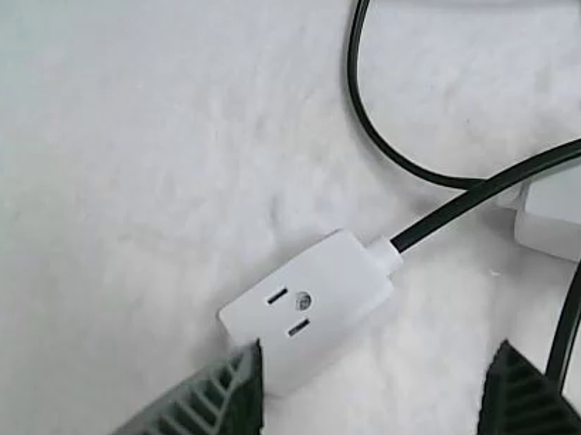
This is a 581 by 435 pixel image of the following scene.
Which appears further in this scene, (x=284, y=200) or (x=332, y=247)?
(x=284, y=200)

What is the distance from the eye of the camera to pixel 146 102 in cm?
21.9

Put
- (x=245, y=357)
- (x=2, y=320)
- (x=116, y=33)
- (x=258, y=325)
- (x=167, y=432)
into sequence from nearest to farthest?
1. (x=167, y=432)
2. (x=245, y=357)
3. (x=258, y=325)
4. (x=2, y=320)
5. (x=116, y=33)

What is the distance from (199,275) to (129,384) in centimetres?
3.7

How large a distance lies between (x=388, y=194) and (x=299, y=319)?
0.171 feet

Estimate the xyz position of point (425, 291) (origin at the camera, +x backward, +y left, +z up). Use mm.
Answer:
(-182, -38, -21)

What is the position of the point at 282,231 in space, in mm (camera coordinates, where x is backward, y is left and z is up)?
(-195, 2, -4)

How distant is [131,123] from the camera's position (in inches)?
8.55

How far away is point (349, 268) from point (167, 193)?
69 mm

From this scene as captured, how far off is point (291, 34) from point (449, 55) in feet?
0.175

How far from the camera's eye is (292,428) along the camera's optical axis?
0.172 m

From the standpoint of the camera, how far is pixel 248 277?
19.1 centimetres

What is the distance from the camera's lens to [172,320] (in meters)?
0.189

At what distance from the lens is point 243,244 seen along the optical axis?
196mm

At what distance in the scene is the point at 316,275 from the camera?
170 millimetres

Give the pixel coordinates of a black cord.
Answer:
(512, 180)

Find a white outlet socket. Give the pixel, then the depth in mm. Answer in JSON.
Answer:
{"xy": [306, 305], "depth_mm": 168}

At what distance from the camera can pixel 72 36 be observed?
0.234 m
